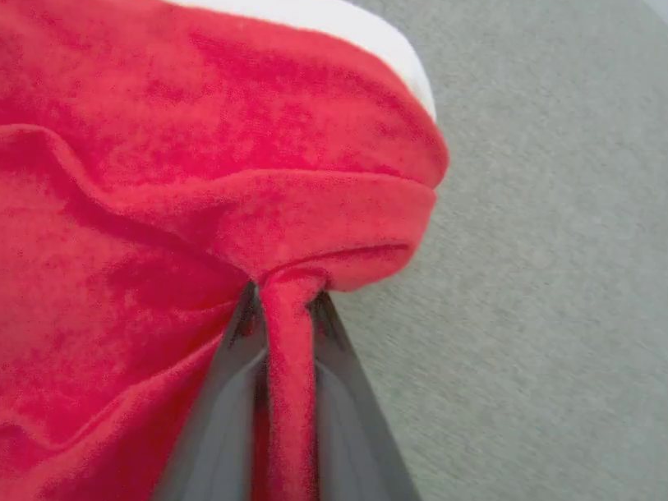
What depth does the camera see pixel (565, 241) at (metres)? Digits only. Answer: 0.178
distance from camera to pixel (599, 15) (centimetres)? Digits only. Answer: 23.4
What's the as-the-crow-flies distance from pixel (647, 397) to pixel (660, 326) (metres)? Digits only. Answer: 0.033
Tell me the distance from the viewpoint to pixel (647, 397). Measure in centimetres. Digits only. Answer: 17.7
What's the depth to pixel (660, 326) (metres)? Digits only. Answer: 0.188
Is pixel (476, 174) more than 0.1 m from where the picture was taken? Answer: Yes
